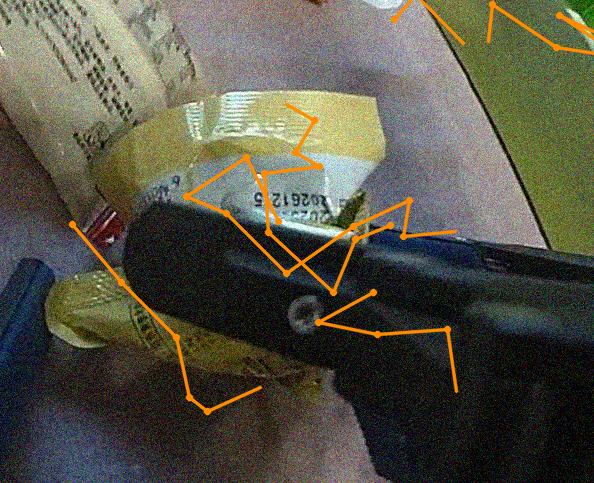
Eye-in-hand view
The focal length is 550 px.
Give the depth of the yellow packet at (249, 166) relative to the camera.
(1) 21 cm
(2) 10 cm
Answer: 2
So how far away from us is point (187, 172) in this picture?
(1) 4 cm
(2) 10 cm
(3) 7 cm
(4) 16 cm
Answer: 2
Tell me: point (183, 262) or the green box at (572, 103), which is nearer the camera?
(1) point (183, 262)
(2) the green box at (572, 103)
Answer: 1
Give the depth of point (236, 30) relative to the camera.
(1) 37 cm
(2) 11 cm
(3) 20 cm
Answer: 3
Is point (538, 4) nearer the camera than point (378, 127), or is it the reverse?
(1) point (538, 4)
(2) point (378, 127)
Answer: 2
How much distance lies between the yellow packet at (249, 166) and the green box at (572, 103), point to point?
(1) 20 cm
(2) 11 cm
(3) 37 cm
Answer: 1
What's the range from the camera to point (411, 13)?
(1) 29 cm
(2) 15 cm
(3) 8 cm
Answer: 1
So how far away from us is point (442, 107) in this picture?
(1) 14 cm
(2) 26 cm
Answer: 2
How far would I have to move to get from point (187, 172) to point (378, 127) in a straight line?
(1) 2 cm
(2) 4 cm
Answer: 2
